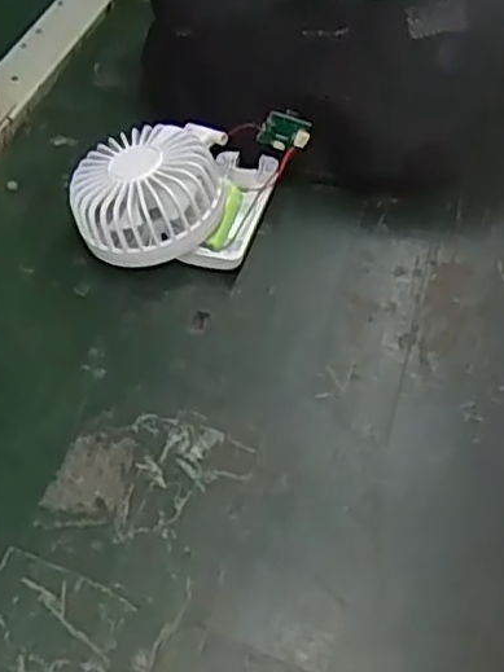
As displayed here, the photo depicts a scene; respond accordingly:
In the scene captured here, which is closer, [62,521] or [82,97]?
[62,521]

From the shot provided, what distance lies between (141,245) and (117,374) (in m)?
0.074

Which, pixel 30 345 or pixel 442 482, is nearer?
pixel 442 482

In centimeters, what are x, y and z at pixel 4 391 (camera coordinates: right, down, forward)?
(-12.8, 2.9, 40.5)

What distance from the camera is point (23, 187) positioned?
19.66 inches

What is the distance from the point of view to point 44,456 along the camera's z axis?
383mm

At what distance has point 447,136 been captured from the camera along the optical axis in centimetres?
51.3

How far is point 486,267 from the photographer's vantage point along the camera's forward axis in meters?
0.474

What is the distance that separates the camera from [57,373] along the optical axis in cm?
41.3

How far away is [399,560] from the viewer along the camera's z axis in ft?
1.188

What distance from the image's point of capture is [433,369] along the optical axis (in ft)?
1.393

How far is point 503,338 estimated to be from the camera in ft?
1.440

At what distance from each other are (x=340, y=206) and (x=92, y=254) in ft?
0.524

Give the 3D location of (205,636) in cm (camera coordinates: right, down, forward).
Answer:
(-2.0, 12.5, 33.7)

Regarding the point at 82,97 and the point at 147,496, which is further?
the point at 82,97

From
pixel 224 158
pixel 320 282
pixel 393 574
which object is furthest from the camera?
pixel 224 158

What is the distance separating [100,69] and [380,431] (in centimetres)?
34.9

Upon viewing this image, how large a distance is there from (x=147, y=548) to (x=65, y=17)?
1.430 feet

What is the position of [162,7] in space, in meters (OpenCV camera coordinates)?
(-0.063, -0.232, 0.541)

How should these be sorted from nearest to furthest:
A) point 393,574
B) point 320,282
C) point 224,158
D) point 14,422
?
point 393,574 → point 14,422 → point 320,282 → point 224,158

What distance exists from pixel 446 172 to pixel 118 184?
21.5cm

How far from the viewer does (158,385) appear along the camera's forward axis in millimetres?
412

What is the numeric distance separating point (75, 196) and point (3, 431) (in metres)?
0.140
